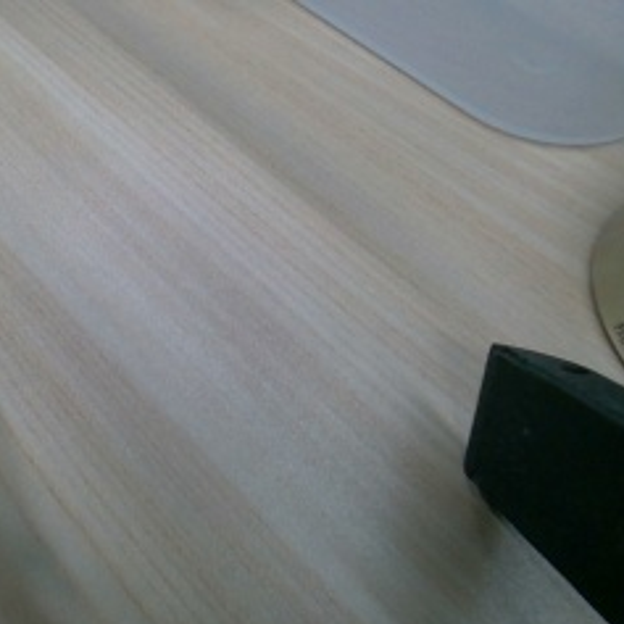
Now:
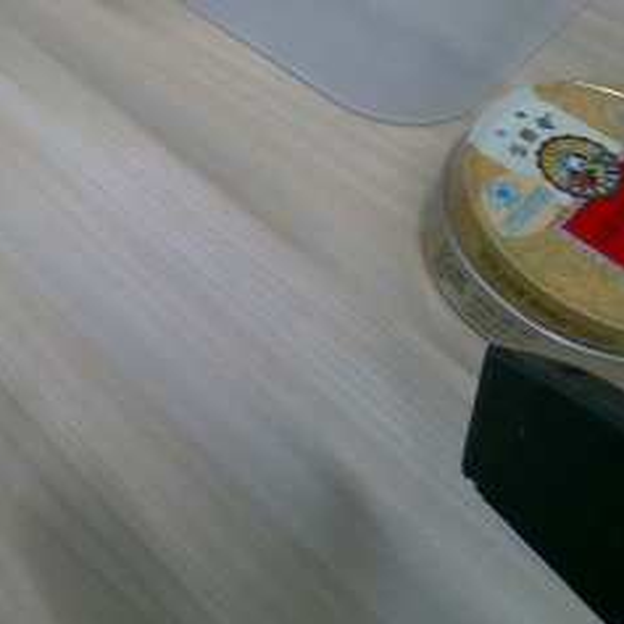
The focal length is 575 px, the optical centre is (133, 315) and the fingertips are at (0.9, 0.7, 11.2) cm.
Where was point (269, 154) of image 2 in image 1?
[385, 173]
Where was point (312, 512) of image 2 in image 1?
out of view
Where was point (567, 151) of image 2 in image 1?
out of view
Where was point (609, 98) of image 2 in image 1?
out of view
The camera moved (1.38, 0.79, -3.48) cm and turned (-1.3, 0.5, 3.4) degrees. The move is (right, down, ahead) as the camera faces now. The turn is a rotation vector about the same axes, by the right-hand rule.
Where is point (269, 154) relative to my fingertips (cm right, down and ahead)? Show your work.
Same point in image 1: (385, 173)
Lens distortion: small
Corrected for the turn = (385, 173) rotated by (1.3, -0.5, -3.4) degrees = (371, 145)
Shift in x = 371 - 269 = 102 px
Pixels from centre = 371 - 133 = 238 px
Depth = (focal length * move right - pixels from centre * move ahead) / shift = (575 * 1.38 - 238 * (-3.48)) / 102 = (793.5 - (-828.24)) / 102 = 1621.74 / 102 = 15.9 cm
Right of the camera = (x - centre x) * depth / focal length = (269 - 133) * 15.9 / 575 = 3.8 cm
Down from the camera = (y - centre y) * depth / focal length = (154 - 315) * 15.9 / 575 = -4.5 cm
From the fingertips = (right, down, depth) - fingertips = (3.8, -4.5, 15.9) - (0.9, 0.7, 11.2) = (2.9, -5.2, 4.7) cm
If I closed now, would that point be between the fingertips? no
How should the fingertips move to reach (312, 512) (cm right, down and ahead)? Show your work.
Same point in image 1: out of view, so can't triangulate
Depth ≈ 11.8 cm
Right of the camera = (x - centre x) * depth / focal length = (312 - 133) * 11.8 / 575 = 3.7 cm
Down from the camera = (y - centre y) * depth / focal length = (512 - 315) * 11.8 / 575 = 4.0 cm
From the fingertips = (right, down, depth) - fingertips = (3.7, 4.0, 11.8) - (0.9, 0.7, 11.2) = (2.8, 3.3, 0.6) cm
If I closed now, would that point be between the fingertips? no
